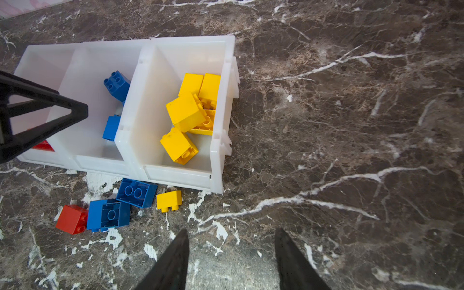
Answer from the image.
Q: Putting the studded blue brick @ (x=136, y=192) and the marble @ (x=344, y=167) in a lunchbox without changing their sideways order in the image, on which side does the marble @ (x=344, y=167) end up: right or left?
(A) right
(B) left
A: (A) right
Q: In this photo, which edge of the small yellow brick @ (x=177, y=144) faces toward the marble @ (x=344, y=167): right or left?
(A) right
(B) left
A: (A) right
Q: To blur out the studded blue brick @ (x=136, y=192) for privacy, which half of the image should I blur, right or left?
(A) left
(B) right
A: (A) left
